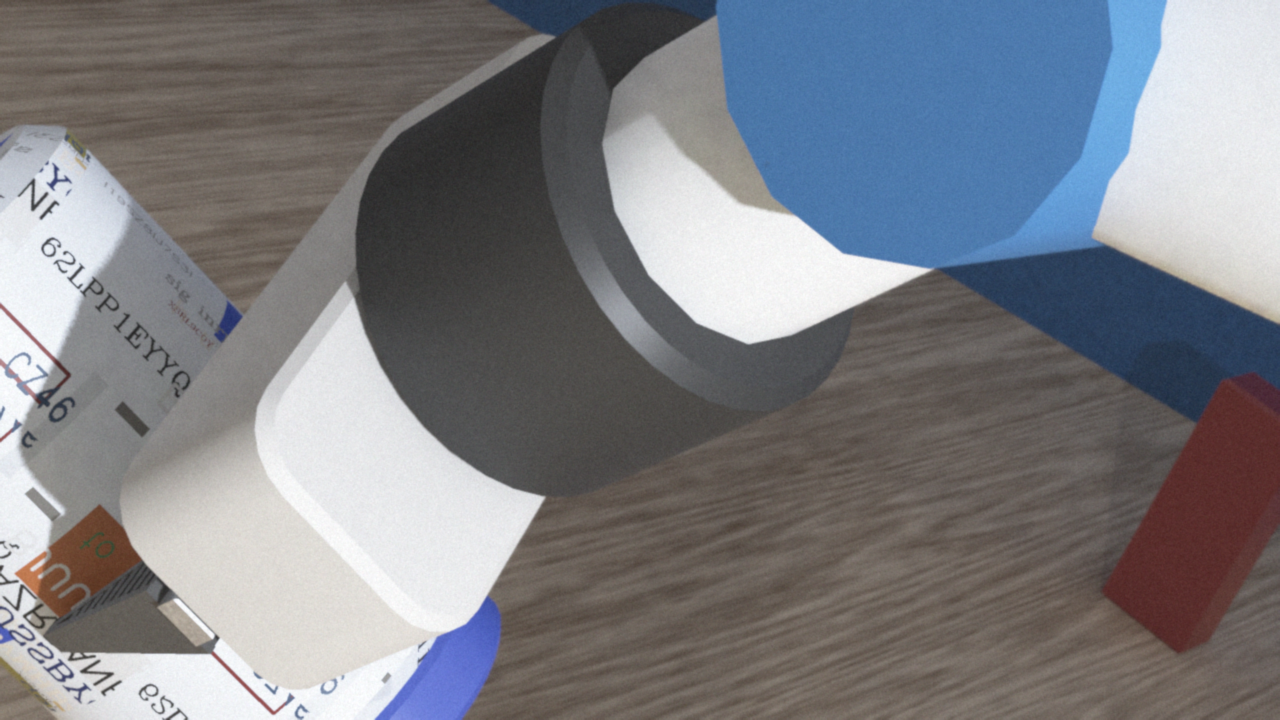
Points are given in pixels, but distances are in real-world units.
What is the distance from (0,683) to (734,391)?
1592 millimetres

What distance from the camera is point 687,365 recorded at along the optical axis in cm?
42.5

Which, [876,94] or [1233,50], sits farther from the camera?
[876,94]

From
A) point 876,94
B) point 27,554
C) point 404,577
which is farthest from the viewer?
point 27,554

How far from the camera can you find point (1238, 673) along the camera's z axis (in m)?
2.672

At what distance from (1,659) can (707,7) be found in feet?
9.260

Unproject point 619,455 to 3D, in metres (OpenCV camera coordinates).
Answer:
(-0.003, 0.016, 0.449)

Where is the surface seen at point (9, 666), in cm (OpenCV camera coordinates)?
(-12.8, 6.2, 54.0)

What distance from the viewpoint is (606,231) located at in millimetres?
421

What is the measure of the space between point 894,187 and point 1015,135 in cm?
2.2

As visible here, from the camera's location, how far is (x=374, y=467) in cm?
44.4

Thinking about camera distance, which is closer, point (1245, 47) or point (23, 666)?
point (1245, 47)

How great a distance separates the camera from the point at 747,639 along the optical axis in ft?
7.783

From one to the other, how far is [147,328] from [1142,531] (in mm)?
2231

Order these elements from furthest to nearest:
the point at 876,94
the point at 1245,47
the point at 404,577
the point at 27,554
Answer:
the point at 27,554 → the point at 404,577 → the point at 876,94 → the point at 1245,47

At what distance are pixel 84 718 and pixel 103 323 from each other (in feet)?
0.275

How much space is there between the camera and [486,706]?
7.008 ft

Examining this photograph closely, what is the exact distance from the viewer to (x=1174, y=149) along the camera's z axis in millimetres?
357

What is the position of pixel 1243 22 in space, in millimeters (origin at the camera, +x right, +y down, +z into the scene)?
(80, -45, 353)

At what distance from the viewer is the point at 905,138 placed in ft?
1.220

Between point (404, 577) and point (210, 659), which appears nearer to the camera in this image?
point (404, 577)

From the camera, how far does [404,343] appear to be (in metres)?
0.445
